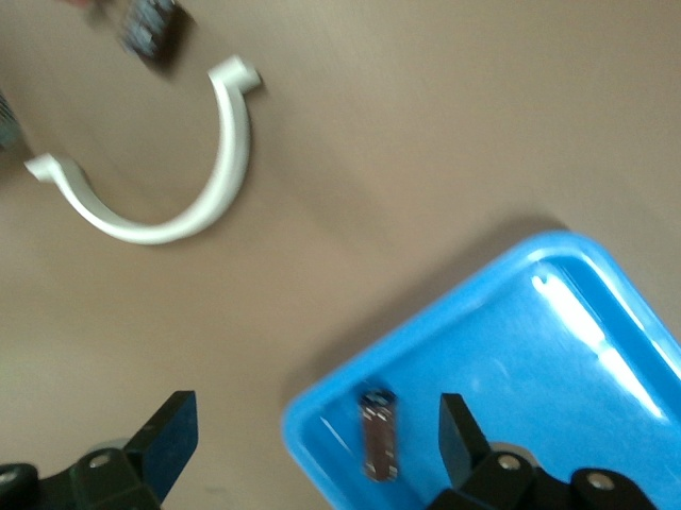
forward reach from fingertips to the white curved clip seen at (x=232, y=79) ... 13 centimetres
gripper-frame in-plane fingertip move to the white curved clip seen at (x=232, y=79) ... 7 centimetres left, 18 centimetres up
